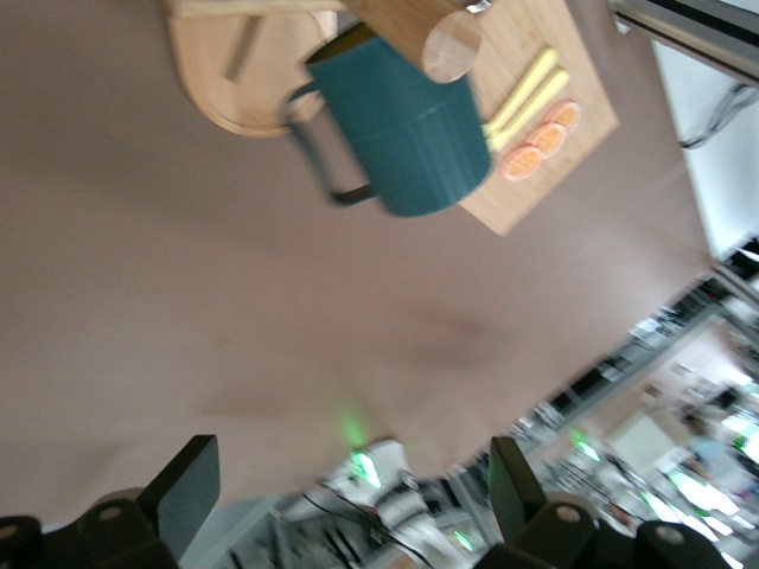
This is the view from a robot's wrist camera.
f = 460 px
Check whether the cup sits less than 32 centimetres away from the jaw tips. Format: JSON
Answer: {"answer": true}
